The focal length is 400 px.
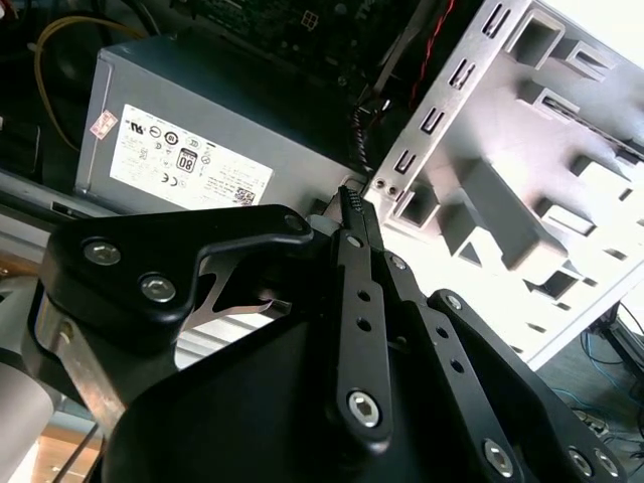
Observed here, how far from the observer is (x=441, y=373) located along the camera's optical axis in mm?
80

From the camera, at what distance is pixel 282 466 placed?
0.193ft

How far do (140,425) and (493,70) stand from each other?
0.347 metres

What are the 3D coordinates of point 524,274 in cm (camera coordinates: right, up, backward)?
(12.9, -2.3, -25.1)

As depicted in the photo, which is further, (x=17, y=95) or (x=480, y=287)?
(x=480, y=287)

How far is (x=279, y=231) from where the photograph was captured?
11.0cm

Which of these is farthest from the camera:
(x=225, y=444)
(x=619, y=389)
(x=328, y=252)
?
(x=619, y=389)

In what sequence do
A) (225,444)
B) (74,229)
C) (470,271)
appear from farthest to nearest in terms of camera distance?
(470,271), (74,229), (225,444)

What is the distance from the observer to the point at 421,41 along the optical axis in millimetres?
170

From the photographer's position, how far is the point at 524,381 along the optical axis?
0.305 ft

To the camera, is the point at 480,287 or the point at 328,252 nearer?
the point at 328,252

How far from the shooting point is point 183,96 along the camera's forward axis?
0.613 ft

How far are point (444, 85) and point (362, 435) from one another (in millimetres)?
149

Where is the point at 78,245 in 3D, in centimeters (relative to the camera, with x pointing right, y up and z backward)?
(-4.7, -0.1, -7.6)

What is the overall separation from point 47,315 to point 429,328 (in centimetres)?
8.1

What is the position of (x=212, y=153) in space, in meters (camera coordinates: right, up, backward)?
(-0.055, 0.043, -0.202)

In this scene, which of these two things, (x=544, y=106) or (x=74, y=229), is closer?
(x=74, y=229)

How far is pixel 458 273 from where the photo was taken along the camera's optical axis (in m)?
0.429

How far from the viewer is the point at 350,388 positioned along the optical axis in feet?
0.218

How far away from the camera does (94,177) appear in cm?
21.0

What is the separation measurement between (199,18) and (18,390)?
0.374 meters

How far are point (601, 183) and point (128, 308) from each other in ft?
1.332
